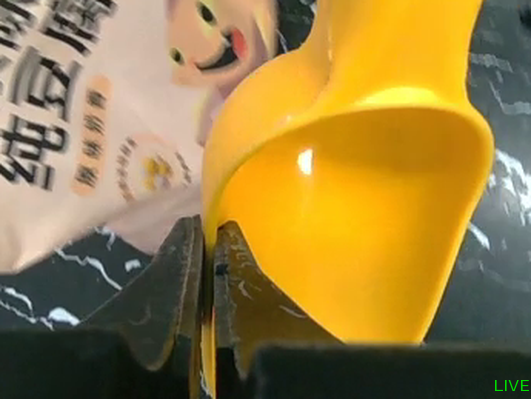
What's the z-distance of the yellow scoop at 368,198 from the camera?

The camera is 0.153m from the yellow scoop at 368,198.

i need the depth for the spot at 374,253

Estimated at 0.158m.

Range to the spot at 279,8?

I'd say 0.397m.

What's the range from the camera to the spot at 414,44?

It's 0.095m away.

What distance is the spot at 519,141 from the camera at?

I'd say 0.356m.

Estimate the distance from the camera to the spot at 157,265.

About 0.108m.

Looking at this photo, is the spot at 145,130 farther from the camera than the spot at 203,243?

yes

